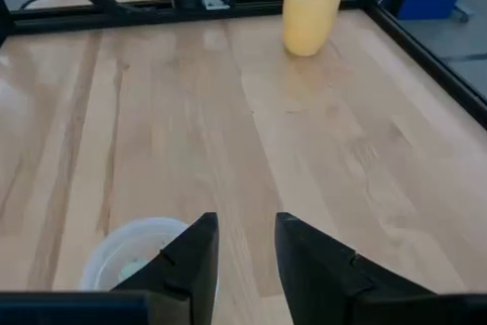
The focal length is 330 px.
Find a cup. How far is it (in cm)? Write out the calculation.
Pixel: (311, 1)
Edge pixels: (283, 21), (334, 21)
Size in the image = 334 - 283 = 51 px
Actual size ≈ 7.8 cm
Depth = focal length * actual size / size in the image = 330 * 7.8 / 51 = 50.5 cm
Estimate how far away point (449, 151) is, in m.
0.405
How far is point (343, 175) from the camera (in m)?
0.387
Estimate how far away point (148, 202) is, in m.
0.369
